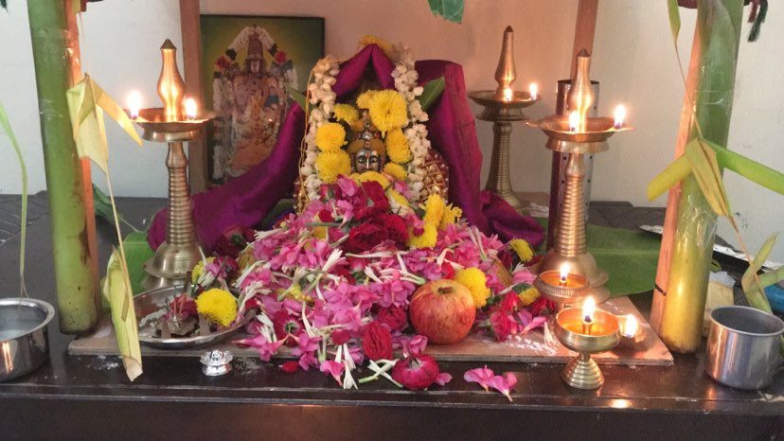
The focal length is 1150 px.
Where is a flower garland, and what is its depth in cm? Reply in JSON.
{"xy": [332, 109], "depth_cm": 126.3}
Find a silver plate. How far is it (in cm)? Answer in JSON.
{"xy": [162, 301], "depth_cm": 118.5}
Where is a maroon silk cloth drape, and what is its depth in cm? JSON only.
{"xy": [284, 161], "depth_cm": 132.8}
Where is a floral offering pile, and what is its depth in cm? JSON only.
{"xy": [366, 280], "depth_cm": 114.3}
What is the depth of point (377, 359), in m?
1.08
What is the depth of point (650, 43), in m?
1.53
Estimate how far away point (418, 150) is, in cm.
126.6
